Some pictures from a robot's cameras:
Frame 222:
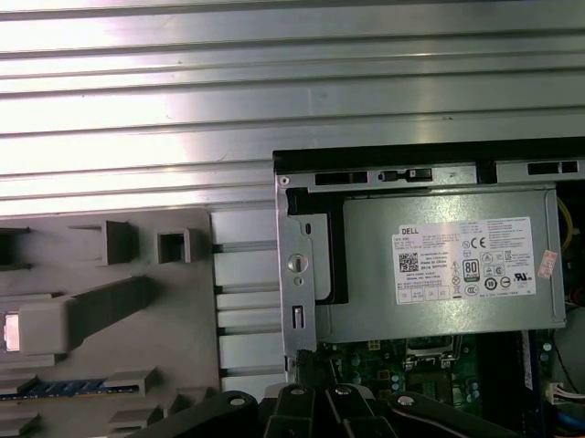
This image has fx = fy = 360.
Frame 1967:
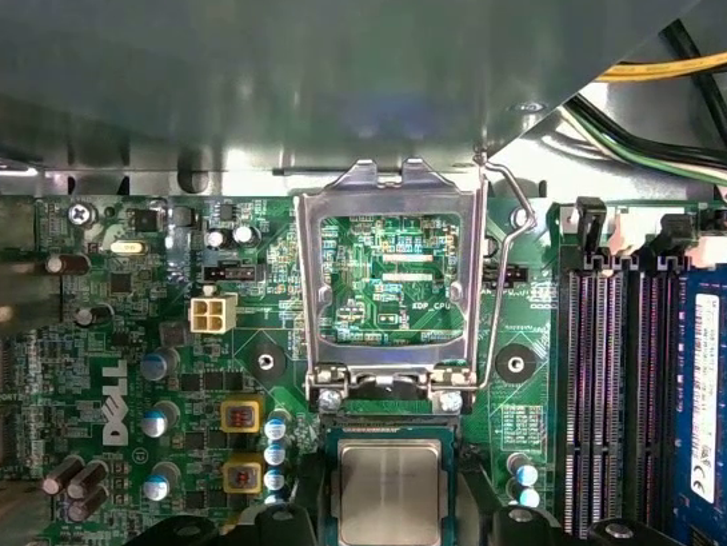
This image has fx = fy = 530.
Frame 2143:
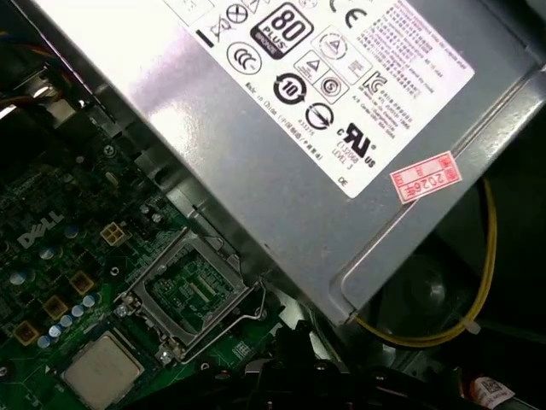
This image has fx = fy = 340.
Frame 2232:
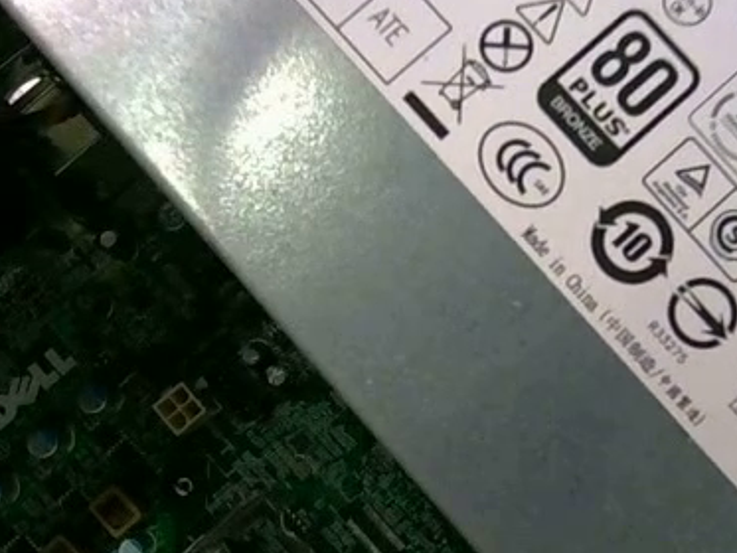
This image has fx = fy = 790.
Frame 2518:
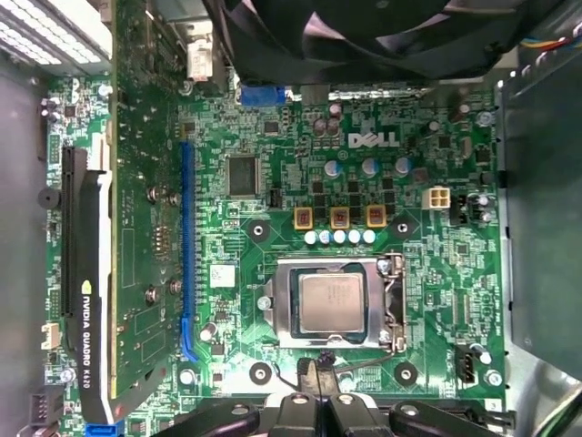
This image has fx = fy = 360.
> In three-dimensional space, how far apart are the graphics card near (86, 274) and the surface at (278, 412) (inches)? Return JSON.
{"answer_in": 3}
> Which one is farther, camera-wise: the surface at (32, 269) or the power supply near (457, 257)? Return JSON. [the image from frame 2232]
{"answer": "surface at (32, 269)"}
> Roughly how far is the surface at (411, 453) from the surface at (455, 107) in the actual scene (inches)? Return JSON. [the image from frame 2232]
{"answer_in": 1}
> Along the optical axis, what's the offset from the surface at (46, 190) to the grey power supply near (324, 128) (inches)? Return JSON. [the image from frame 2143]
{"answer_in": -5}
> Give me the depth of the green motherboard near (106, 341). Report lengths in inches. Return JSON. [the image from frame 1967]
{"answer_in": 6}
